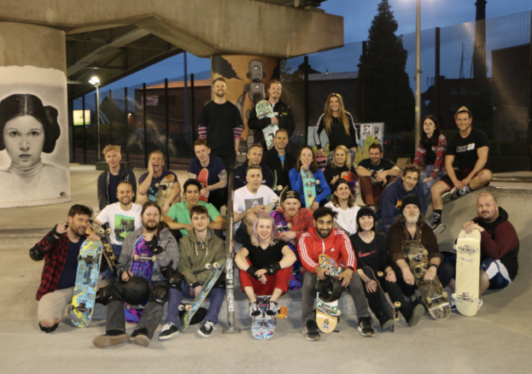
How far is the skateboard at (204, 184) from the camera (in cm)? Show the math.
Endpoints: (202, 168), (204, 201)
True size ~ 39.6 cm
Size in pixels = sqrt((204 - 202)**2 + (201 - 168)**2) = 33 px
Focal length ~ 480 px
Depth = focal length * true size / size in pixels = 480 * 39.6 / 33 = 576.0 cm
